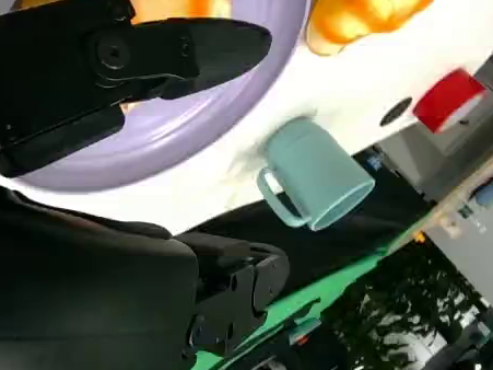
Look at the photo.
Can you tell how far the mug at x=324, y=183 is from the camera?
I'd estimate 16.1 inches.

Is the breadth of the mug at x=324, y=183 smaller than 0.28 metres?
yes

